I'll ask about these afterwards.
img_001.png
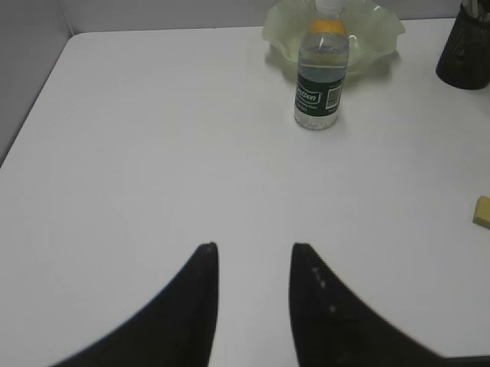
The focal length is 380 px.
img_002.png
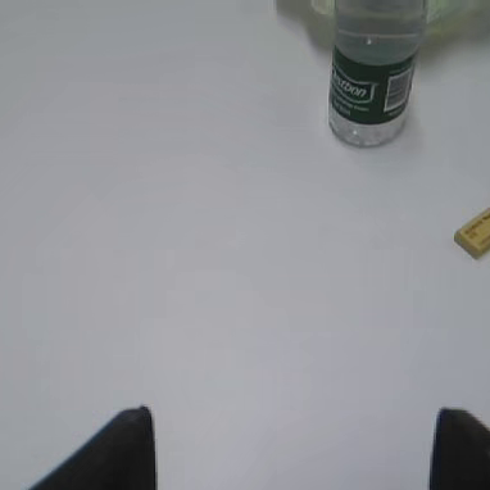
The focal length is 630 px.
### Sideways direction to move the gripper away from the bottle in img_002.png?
left

